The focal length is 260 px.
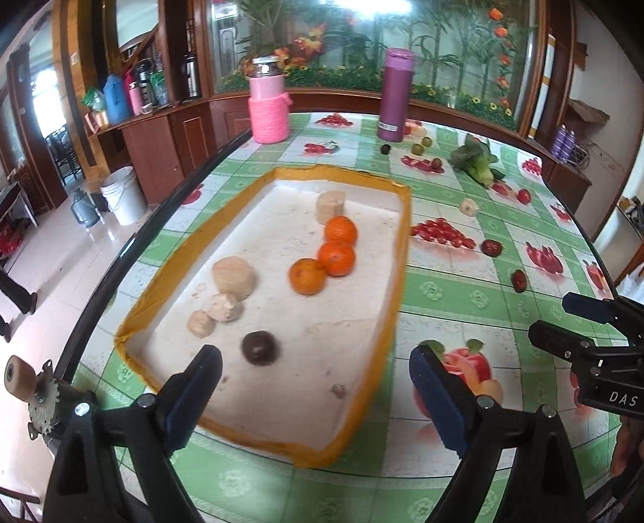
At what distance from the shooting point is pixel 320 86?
1.098 m

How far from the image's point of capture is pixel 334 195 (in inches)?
11.10

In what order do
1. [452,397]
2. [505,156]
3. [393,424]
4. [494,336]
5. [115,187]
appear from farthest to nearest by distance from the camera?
[115,187]
[505,156]
[494,336]
[393,424]
[452,397]

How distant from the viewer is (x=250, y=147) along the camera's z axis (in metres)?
0.469

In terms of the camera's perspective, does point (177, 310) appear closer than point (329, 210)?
Yes

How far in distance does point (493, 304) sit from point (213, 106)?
152.8 cm

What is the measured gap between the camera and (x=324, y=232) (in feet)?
0.853

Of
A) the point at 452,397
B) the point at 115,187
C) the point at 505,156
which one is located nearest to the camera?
the point at 452,397

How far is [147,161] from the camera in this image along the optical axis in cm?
124.8

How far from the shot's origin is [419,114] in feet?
3.493

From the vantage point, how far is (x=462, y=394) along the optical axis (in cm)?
7.0

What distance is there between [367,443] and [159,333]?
19.6cm

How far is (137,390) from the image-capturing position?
0.500 ft

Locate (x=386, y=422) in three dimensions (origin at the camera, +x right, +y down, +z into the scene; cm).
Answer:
(4.8, 11.4, 15.3)

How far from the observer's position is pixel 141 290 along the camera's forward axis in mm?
223

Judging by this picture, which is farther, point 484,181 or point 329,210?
point 484,181

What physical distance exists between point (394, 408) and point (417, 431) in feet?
0.086

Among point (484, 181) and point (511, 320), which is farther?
point (484, 181)

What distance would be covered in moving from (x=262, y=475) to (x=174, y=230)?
291 mm

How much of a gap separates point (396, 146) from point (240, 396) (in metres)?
0.530

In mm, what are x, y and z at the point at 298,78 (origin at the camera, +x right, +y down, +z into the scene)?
(-113, -959, 1075)

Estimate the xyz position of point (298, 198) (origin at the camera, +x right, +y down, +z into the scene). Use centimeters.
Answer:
(-3.2, -8.5, 33.4)

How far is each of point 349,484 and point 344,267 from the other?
7.03 inches
